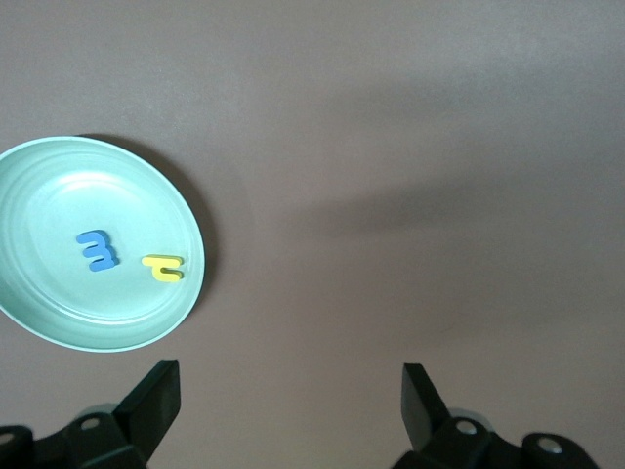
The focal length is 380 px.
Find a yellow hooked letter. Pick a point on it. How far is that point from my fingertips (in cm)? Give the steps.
Where the fingertips would meet: at (291, 381), depth ≈ 16.4 cm
Yellow hooked letter: at (163, 267), depth ≈ 35.1 cm
Forward = object depth − fingertip depth = 35.1 − 16.4 = 18.7 cm
Right of the fingertips ≈ -13.1 cm
Down from the fingertips ≈ -3.6 cm
Distance = √(forward² + right² + down²) = √(18.7² + (-13.1)² + (-3.6)²) = 23.1 cm
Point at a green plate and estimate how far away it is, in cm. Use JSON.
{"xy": [59, 327], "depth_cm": 35.8}
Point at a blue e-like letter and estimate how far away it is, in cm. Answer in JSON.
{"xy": [97, 251], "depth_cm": 34.2}
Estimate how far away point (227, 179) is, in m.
0.337
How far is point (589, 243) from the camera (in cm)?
38.0
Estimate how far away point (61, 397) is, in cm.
40.3
